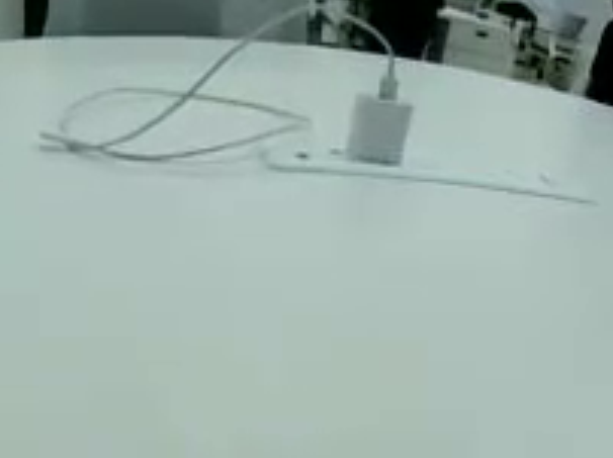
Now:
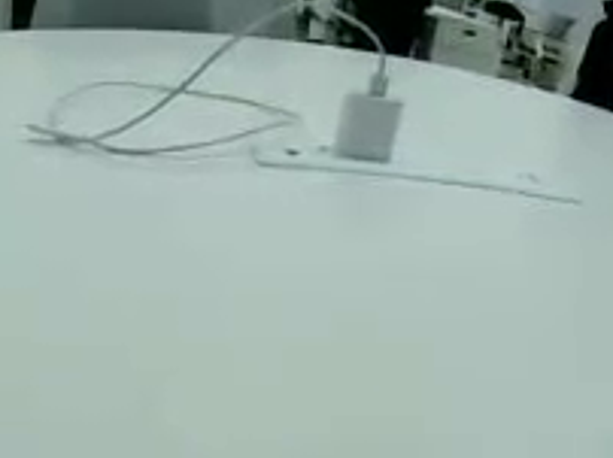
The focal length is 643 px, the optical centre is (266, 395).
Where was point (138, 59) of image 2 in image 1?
[148, 65]
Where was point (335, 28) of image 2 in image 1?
[346, 32]
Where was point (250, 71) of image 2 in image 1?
[259, 75]
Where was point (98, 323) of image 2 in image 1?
[106, 327]
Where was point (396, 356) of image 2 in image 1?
[404, 357]
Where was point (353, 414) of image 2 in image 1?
[360, 415]
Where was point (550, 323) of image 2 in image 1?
[561, 322]
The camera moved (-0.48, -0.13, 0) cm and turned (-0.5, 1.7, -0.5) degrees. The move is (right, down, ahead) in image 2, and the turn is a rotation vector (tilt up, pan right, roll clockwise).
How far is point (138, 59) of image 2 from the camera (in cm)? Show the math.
Same point in image 1: (148, 65)
Lens distortion: too large to triangulate
Depth by eye ≈ 67.7 cm
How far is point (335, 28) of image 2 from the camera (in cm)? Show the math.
Same point in image 1: (346, 32)
Lens distortion: too large to triangulate
Depth by eye ≈ 272.1 cm
